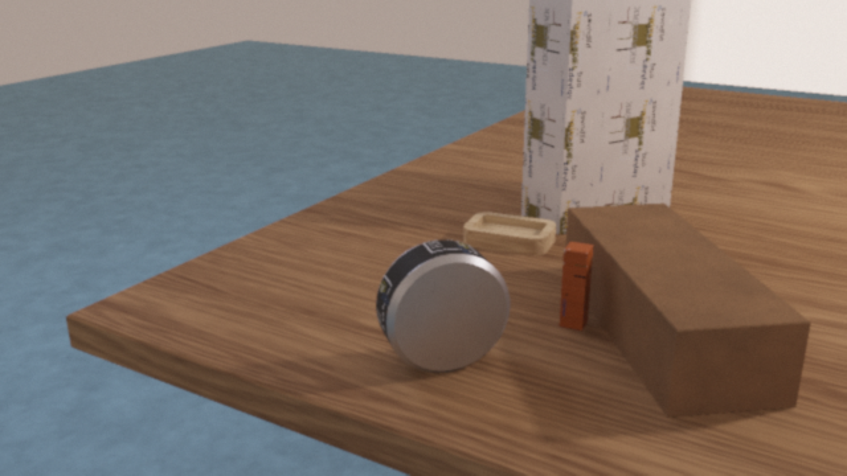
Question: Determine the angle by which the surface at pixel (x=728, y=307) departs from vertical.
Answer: approximately 90 deg

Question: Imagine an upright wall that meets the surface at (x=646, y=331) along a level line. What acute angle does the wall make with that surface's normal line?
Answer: approximately 90 deg

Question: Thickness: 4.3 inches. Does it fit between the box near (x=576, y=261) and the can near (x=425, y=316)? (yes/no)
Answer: no

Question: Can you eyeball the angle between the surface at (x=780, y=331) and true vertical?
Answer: approximately 2 deg

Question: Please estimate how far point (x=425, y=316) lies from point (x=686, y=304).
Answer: approximately 6.4 inches

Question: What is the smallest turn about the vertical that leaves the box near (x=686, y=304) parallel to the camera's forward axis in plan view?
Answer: approximately 7 deg

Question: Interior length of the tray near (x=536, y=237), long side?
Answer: approximately 2.5 inches

